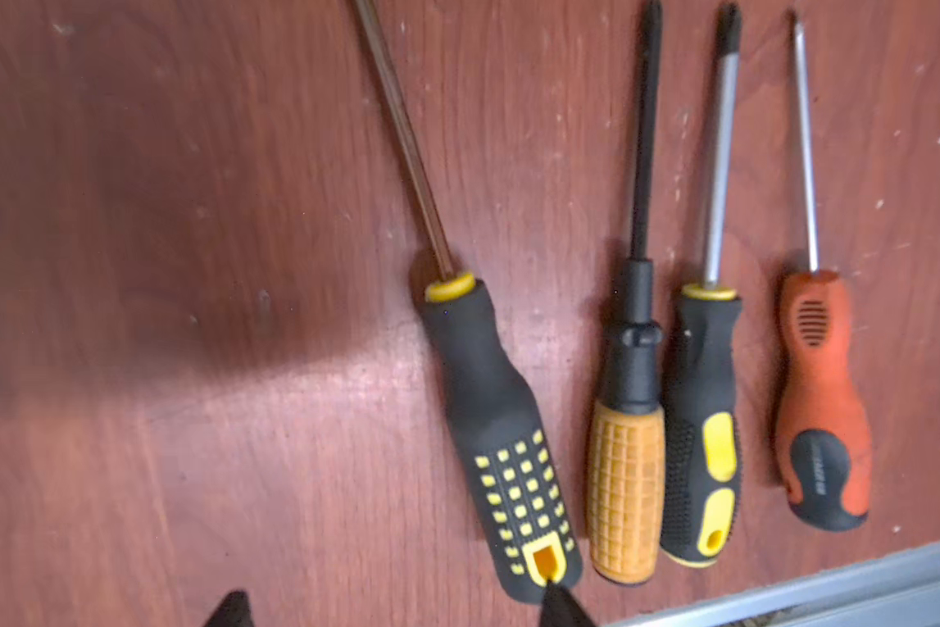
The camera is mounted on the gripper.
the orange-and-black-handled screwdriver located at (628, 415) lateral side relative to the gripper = right
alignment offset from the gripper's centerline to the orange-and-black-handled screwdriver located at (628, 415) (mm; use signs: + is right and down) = [68, 20]
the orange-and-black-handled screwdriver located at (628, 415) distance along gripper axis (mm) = 70
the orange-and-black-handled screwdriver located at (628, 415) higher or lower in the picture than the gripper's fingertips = higher
